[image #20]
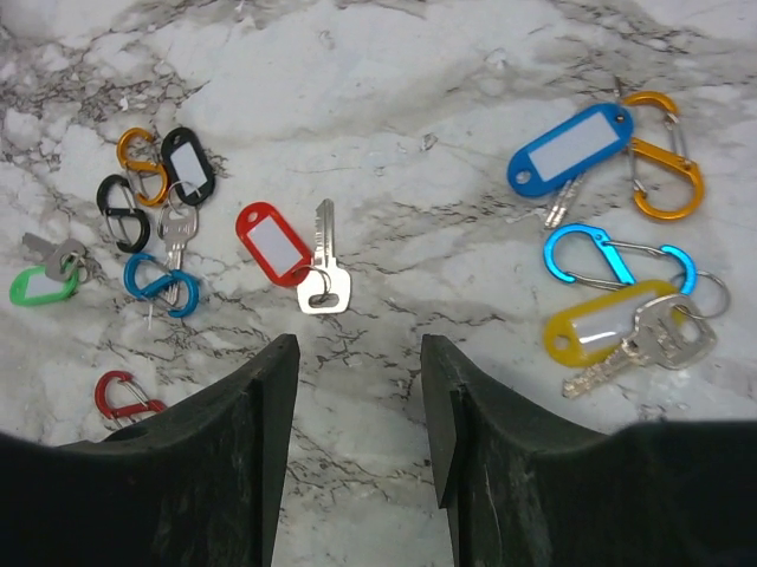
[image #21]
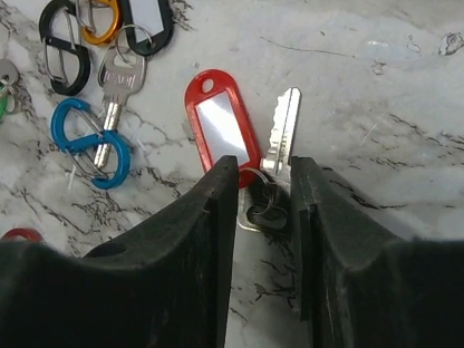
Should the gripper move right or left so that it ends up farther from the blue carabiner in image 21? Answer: right
